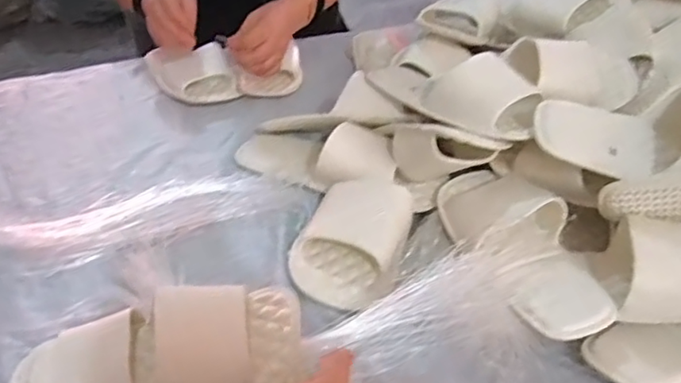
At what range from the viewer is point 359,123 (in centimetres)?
71.9

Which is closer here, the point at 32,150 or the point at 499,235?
the point at 499,235

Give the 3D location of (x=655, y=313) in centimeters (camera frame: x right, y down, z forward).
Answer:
(26.3, 10.3, 50.9)

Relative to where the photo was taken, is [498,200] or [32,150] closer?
[498,200]

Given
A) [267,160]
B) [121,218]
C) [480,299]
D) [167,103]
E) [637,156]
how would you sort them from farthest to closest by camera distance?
[167,103] → [267,160] → [121,218] → [637,156] → [480,299]

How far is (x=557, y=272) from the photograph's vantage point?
22.10 inches

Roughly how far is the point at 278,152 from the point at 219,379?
1.228ft

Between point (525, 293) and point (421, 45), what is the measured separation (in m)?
0.395

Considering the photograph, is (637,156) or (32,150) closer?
(637,156)

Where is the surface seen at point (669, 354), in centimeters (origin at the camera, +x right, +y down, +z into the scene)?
(28.2, 14.2, 52.2)

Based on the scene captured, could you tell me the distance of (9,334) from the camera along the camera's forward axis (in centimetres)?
51.9

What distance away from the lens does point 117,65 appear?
97.7cm

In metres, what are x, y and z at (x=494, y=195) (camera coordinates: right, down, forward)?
(0.163, 0.006, 0.642)

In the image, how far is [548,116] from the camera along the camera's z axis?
600 millimetres

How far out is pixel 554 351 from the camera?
520mm

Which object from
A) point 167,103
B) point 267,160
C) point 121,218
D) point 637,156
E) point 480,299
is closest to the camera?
point 480,299

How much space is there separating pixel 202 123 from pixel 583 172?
0.508 metres

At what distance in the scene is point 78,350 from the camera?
0.456 m

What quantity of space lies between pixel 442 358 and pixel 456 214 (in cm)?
19.0

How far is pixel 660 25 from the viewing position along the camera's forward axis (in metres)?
0.767

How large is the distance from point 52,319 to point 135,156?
0.278 m

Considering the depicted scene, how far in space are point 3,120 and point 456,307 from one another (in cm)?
69.3

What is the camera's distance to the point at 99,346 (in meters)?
0.454
